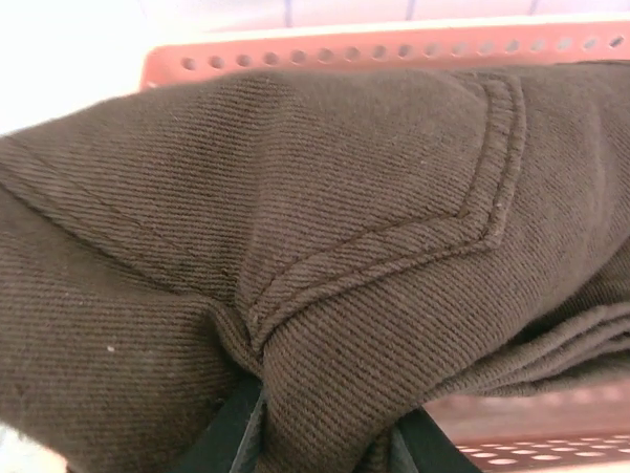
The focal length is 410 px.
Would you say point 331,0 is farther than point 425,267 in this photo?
Yes

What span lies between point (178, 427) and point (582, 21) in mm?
268

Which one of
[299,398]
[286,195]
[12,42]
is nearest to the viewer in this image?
[299,398]

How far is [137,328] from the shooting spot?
83 mm

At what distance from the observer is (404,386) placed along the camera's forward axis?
0.072 metres

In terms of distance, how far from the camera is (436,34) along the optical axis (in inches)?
8.69

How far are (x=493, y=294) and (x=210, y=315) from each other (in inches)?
2.33

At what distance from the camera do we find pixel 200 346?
0.085 metres

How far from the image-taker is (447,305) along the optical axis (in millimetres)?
81

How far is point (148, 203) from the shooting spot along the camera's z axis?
9.6cm

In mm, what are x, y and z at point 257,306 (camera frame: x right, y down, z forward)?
(-12, 14, 83)

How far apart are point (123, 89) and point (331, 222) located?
0.681 feet

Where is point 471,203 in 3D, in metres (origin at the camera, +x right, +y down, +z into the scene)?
(0.034, -0.007, 0.091)

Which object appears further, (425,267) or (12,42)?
(12,42)

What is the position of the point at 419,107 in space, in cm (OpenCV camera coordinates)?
(2.7, -3.4, 10.7)

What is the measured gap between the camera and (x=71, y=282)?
0.277ft

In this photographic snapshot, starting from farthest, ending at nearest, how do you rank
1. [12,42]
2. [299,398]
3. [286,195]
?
[12,42], [286,195], [299,398]

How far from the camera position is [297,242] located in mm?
86

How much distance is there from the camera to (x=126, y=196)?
0.096 meters

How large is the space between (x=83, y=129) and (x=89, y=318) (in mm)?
51

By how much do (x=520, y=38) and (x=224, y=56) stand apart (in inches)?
6.39

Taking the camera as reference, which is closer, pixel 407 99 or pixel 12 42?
pixel 407 99
